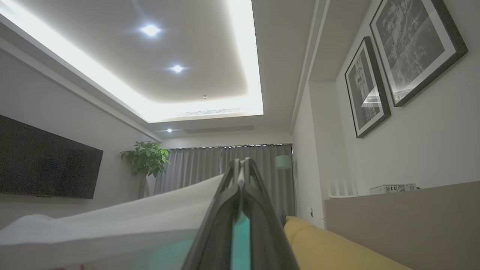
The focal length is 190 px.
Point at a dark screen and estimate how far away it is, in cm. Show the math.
Position in the image: (45, 165)
Endpoints: (46, 197), (51, 133)
Apparent size = √((51 - 46)² + (197 - 133)²) = 64 px
True size ≈ 73.6 cm
Distance = focal length · true size / apparent size = 190 · 73.6 / 64 = 218.5 cm
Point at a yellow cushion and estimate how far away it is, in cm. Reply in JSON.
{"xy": [337, 243], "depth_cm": 79.2}
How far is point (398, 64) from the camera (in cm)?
93.0
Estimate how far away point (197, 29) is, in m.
1.847
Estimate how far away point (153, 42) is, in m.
2.014
